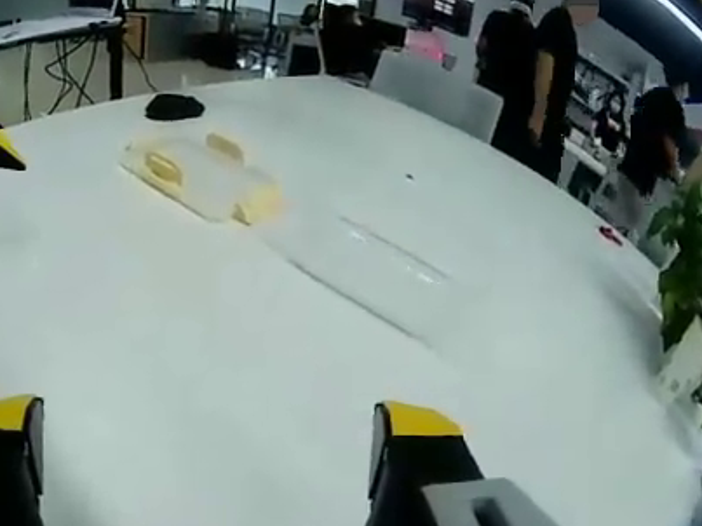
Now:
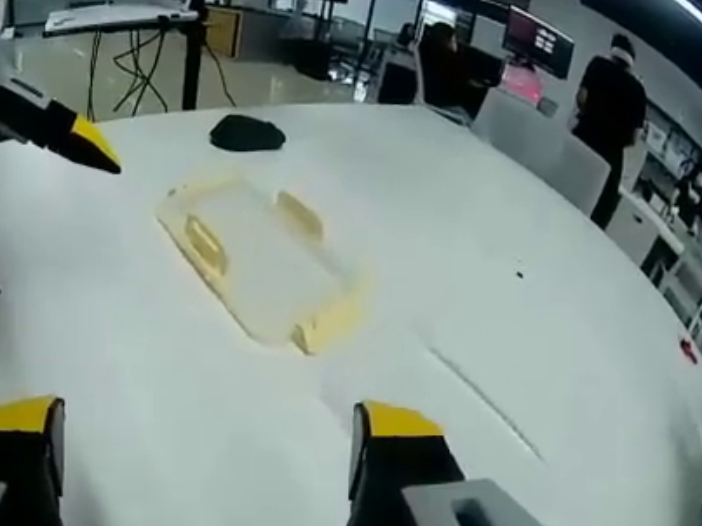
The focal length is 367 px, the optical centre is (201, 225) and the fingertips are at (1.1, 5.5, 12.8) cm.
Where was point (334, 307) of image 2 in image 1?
[261, 193]
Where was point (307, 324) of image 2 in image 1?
[244, 206]
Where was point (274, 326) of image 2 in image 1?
[220, 211]
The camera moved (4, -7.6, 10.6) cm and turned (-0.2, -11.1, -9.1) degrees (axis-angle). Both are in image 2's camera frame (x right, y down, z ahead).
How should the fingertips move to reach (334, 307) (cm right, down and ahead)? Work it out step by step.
In image 1: (261, 193)
Lens distortion: small
With the camera's turn undone = (261, 193) rotated by (0.2, 11.1, 9.1) degrees = (342, 206)
Disparity in y = 206 - 307 = -101 px
Pixels from centre = 206 - 225 = -19 px
Depth = (focal length · move down - pixels from centre · move ahead) / disparity = (367 · (-7.6) - (-19) · 10.6) / (-101) = (-2789.2 - (-201.4)) / (-101) = -2587.8 / (-101) = 25.6 cm
Right of the camera ≈ 9.9 cm
Down from the camera ≈ 6.1 cm
From the fingertips = (right, down, depth) - fingertips = (9.9, 6.1, 25.6) - (1.1, 5.5, 12.8) = (8.8, 0.6, 12.8) cm
Between the fingers? no
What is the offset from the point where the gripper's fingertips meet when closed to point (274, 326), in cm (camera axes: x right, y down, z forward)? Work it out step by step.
In image 1: (220, 211)
Lens distortion: small
With the camera's turn undone = (220, 211) rotated by (0.2, 11.1, 9.1) degrees = (295, 218)
Disparity in y = 218 - 326 = -108 px
Pixels from centre = 218 - 225 = -7 px
Depth = (focal length · move down - pixels from centre · move ahead) / disparity = (367 · (-7.6) - (-7) · 10.6) / (-108) = (-2789.2 - (-74.2)) / (-108) = -2715 / (-108) = 25.1 cm
Right of the camera ≈ 5.2 cm
Down from the camera ≈ 7.2 cm
From the fingertips = (right, down, depth) - fingertips = (5.2, 7.2, 25.1) - (1.1, 5.5, 12.8) = (4.1, 1.7, 12.3) cm
Between the fingers? no
